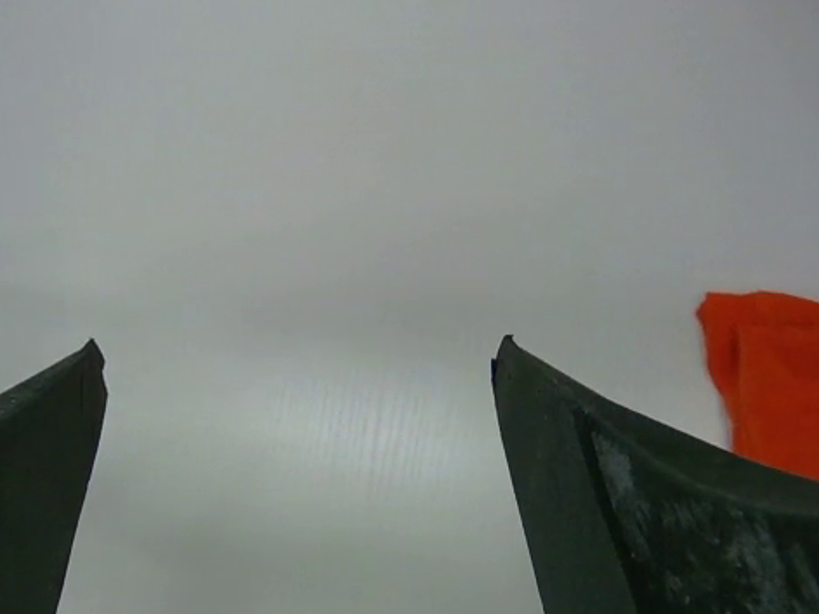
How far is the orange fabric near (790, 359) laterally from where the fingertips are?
For the orange fabric near (790, 359): 0.234 m right.
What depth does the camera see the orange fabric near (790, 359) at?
Its depth is about 0.330 m.
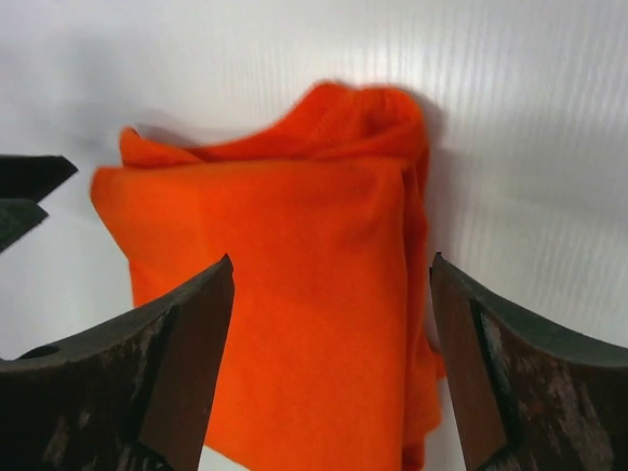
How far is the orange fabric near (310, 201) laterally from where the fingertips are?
For the orange fabric: 0.013 m left.
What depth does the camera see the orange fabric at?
Its depth is about 0.224 m.
